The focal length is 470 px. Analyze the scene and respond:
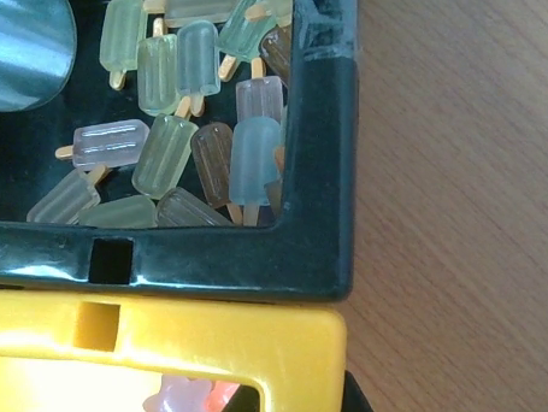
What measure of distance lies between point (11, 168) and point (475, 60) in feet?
0.536

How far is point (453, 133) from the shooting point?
0.140m

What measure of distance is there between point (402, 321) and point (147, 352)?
0.278 feet

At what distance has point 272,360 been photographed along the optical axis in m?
0.065

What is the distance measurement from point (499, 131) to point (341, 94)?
8.5 centimetres

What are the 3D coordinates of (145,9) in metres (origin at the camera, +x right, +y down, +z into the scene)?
(-0.045, -0.069, 0.171)

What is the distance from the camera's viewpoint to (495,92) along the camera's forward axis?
139mm

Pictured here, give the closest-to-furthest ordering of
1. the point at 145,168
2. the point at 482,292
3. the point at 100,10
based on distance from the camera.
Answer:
the point at 482,292, the point at 145,168, the point at 100,10

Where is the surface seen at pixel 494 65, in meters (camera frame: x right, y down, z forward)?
(0.067, -0.042, 0.141)

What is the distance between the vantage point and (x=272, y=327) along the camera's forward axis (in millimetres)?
66

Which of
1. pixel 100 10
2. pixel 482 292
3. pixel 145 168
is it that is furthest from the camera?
pixel 100 10

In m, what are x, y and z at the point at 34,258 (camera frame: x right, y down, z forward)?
(-0.037, 0.008, 0.074)

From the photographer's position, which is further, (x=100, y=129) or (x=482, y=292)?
(x=100, y=129)

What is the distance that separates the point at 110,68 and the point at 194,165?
5.1 centimetres

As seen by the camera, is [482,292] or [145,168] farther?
[145,168]

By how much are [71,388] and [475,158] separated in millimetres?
137

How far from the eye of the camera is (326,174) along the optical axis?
0.069 metres

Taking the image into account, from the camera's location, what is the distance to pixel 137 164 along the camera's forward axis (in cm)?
15.6

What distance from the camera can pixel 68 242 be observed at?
74 millimetres

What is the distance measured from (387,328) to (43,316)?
0.092 m

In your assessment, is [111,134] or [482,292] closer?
[482,292]

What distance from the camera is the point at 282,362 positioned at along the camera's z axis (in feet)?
0.214

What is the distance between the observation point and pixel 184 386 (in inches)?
4.79
